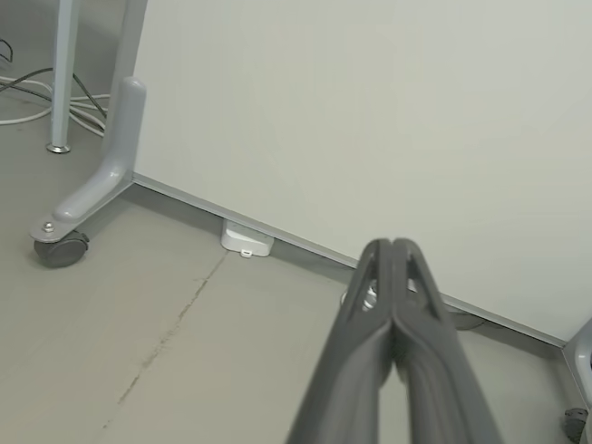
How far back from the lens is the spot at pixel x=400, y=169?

approx. 73.4 cm

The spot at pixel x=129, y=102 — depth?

approx. 78.3 cm

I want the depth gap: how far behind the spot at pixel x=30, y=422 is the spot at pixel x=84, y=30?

approx. 99.3 cm

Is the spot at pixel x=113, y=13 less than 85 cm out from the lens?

no

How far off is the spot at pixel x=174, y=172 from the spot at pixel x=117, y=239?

approx. 14.5 cm

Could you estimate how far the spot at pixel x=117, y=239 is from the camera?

approx. 83.2 cm

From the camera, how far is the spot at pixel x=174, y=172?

approx. 84.6 cm

